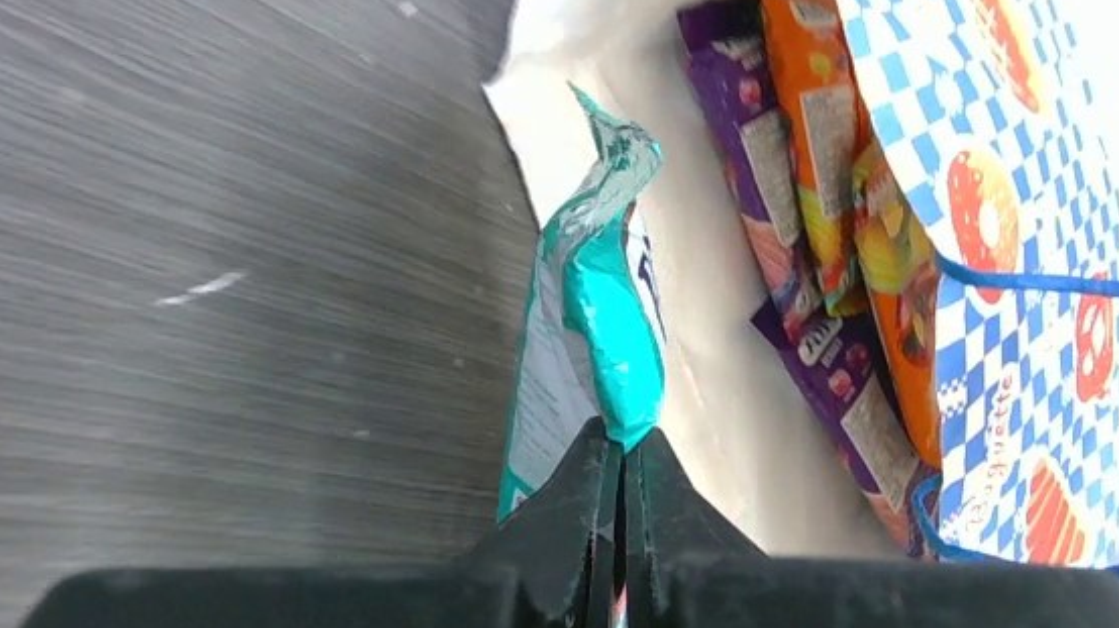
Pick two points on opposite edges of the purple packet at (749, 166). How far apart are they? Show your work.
Physical size ≈ 15.7 cm
Edge pixels: (715, 3), (784, 331)
Size in pixels = √((784 − 715)² + (331 − 3)²) = 335 px
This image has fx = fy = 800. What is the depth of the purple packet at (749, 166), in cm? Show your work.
Depth = focal length × physical size / size in pixels = 800 × 15.7 / 335 = 37.5 cm
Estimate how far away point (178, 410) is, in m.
0.206
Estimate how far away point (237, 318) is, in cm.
22.0
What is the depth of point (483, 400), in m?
0.276
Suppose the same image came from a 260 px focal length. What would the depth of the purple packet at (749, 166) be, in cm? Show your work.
Depth = focal length × physical size / size in pixels = 260 × 15.7 / 335 = 12.2 cm
